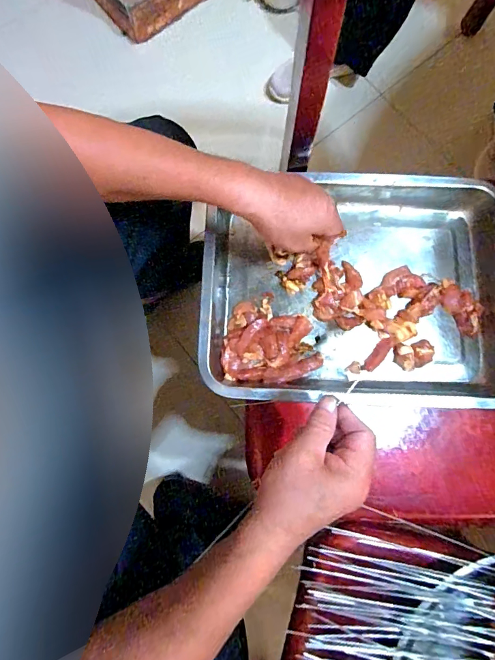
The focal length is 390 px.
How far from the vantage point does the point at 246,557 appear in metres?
0.297

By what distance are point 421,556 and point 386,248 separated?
1.110 feet

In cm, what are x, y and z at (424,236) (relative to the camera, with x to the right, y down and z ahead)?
(22.0, -11.8, 47.8)

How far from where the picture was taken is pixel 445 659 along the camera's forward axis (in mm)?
408

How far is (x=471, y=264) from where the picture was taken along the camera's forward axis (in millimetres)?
474

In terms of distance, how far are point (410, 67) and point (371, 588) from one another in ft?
3.837

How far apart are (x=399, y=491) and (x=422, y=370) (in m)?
0.137

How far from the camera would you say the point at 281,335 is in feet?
1.482

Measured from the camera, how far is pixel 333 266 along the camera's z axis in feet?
1.509

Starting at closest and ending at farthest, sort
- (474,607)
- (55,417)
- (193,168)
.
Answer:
(193,168), (474,607), (55,417)

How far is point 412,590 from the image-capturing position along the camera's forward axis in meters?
0.421

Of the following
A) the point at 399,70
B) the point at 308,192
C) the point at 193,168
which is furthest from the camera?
the point at 399,70

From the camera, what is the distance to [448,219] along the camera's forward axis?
0.481 m

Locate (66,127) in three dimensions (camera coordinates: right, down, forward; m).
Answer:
(-0.156, -0.175, 0.316)

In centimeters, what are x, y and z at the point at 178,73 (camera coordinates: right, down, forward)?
(-18.7, -69.3, 98.7)

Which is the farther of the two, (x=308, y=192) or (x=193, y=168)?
(x=308, y=192)

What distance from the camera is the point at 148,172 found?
12.96 inches

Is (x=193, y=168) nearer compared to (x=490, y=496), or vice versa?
(x=193, y=168)

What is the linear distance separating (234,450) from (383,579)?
0.481 m

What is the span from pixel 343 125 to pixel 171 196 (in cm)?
81.3

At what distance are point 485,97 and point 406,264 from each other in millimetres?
869

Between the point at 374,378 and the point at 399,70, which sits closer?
the point at 374,378

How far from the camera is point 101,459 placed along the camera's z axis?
54.2cm
